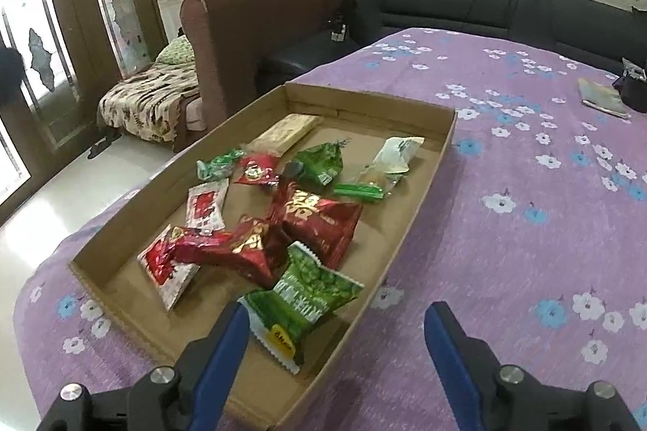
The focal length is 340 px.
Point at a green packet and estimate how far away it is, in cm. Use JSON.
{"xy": [284, 314], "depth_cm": 16.6}
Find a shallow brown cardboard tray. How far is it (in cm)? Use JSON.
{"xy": [268, 398], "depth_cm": 15.8}
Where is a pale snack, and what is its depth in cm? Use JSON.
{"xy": [171, 277], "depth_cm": 20.1}
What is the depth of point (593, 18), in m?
0.899
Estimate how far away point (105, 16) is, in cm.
201.1
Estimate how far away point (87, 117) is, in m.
2.250
